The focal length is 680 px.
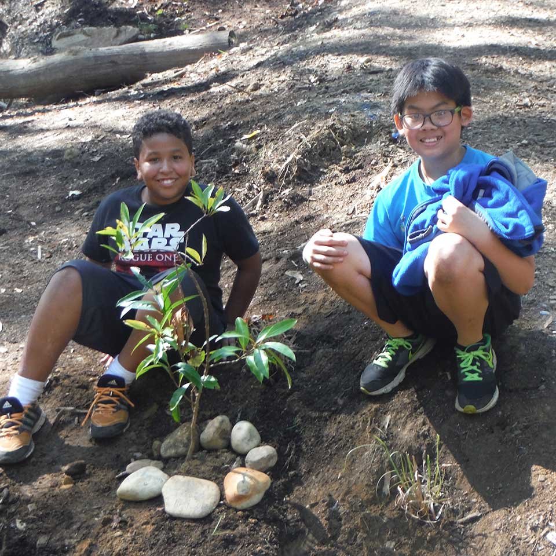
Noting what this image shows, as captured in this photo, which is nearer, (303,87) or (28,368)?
(28,368)

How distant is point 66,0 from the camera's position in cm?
1032

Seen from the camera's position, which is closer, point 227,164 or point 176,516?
point 176,516

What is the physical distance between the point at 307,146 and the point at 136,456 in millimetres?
2811

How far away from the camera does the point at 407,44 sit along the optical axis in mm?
6781

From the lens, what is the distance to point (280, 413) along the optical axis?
2.95 metres

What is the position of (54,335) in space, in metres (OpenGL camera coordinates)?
(-0.95, -0.24, -2.90)

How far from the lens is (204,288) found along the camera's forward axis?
116 inches

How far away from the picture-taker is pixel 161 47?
8.39 m

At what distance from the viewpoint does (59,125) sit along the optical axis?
23.2 ft

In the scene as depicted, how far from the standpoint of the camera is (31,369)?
2.91 meters

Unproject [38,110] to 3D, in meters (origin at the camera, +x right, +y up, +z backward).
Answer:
(-2.76, 1.93, -7.89)

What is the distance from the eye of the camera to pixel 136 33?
9.59 m

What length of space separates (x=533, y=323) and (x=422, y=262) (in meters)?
0.78

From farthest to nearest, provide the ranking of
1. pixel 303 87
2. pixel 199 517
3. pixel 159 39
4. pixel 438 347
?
pixel 159 39 > pixel 303 87 > pixel 438 347 > pixel 199 517

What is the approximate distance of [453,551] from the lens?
2359mm

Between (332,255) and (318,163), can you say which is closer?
(332,255)

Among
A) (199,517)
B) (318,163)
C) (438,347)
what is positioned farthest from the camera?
(318,163)

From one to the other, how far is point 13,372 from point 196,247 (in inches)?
47.6

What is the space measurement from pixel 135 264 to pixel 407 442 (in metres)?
1.47

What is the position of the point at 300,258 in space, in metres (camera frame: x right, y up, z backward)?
(0.13, 0.12, -4.11)

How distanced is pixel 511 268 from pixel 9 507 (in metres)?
2.08

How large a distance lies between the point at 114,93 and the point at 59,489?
5.98 meters
